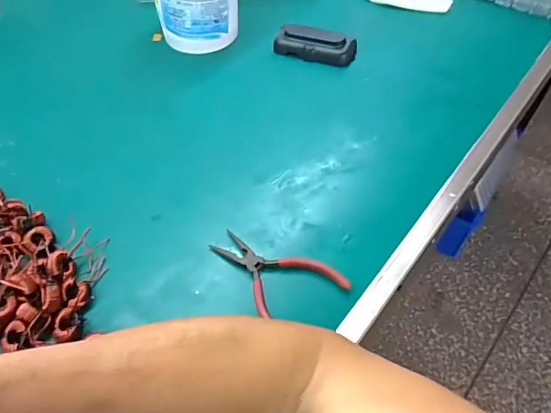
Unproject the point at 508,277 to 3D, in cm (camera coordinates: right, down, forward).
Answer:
(60.9, 18.6, 120.1)

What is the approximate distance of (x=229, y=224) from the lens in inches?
17.15

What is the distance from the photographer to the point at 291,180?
0.474m

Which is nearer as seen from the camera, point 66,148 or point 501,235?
point 66,148

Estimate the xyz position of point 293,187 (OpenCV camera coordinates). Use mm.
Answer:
(18, -20, 468)

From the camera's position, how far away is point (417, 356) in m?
1.077

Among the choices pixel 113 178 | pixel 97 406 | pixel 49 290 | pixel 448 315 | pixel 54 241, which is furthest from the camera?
pixel 448 315

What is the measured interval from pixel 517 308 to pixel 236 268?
996 millimetres

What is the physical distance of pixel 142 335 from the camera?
0.271 meters

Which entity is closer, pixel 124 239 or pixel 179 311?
pixel 179 311

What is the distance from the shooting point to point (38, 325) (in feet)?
1.160

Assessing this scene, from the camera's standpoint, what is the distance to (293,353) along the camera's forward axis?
0.276 metres

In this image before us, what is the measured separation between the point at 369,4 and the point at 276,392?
1.988 feet

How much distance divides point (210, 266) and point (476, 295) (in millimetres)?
969

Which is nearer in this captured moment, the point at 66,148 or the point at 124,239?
the point at 124,239

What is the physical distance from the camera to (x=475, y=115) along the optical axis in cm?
53.0

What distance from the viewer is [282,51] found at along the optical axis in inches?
23.75

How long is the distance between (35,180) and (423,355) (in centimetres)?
94.2

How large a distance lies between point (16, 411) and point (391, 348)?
38.17 inches

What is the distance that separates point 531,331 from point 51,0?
4.025ft

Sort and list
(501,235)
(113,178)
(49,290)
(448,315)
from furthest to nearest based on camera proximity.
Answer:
(501,235) > (448,315) > (113,178) > (49,290)

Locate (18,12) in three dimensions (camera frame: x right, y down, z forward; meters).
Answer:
(-0.392, -0.296, 0.662)

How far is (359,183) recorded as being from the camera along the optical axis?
469mm
